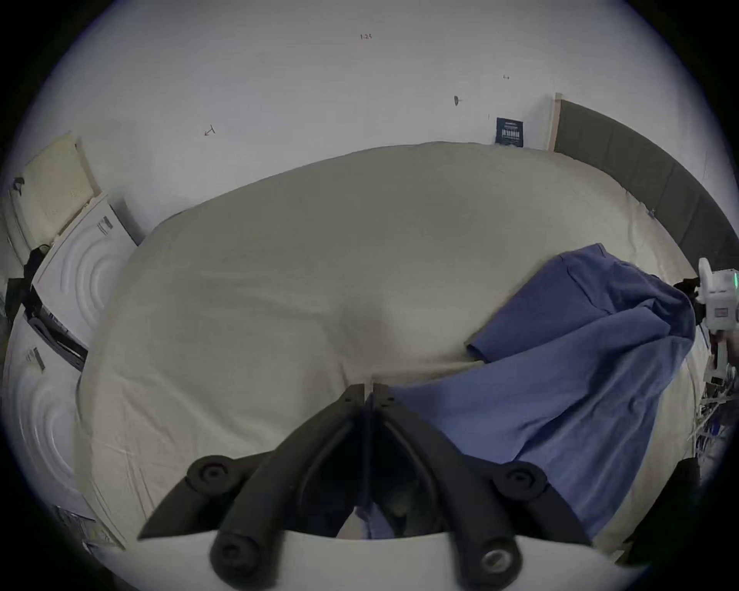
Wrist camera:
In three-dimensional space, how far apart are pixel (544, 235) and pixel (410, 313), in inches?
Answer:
11.3 inches
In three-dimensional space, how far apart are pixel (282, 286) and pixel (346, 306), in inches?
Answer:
3.8 inches
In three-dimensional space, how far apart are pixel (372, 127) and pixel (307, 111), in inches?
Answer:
9.9 inches
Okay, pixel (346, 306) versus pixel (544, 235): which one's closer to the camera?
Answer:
pixel (346, 306)
